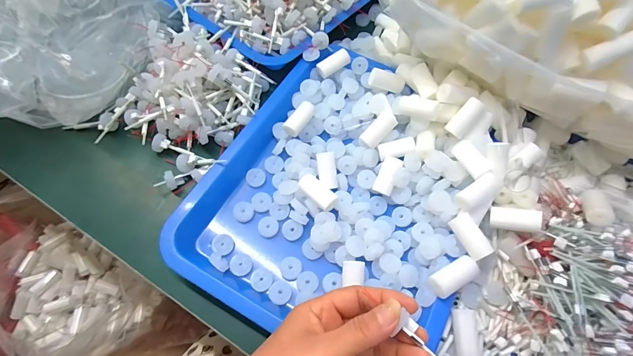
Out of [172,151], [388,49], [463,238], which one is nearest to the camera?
[463,238]

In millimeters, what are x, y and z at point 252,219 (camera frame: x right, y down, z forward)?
(-68, 44, 342)

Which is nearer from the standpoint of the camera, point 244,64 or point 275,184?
point 275,184

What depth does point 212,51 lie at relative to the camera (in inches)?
15.06

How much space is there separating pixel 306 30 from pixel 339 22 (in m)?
0.059

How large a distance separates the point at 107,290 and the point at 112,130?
40.0 cm

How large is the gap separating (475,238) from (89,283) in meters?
0.688

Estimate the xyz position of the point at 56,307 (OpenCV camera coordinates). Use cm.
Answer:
(-47.0, 23.4, 58.4)

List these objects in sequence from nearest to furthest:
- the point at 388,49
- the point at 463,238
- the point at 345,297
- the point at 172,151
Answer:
the point at 345,297, the point at 463,238, the point at 172,151, the point at 388,49

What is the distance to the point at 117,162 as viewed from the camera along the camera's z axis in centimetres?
38.4

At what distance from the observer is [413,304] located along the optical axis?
22.8 cm

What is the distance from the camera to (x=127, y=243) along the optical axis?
1.102 ft

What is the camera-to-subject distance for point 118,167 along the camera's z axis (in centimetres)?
38.3

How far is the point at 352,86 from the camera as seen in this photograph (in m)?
0.405

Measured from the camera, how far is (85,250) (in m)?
0.647

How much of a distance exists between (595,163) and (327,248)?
31.6 centimetres

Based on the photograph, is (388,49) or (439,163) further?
(388,49)

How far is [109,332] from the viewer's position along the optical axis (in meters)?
0.589

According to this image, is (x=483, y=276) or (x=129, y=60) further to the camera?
(x=129, y=60)

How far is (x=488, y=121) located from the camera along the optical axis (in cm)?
33.2

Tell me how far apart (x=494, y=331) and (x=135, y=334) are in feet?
2.064

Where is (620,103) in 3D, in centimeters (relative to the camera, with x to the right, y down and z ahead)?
(27.2, -6.7, 28.8)

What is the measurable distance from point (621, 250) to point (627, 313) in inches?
2.16
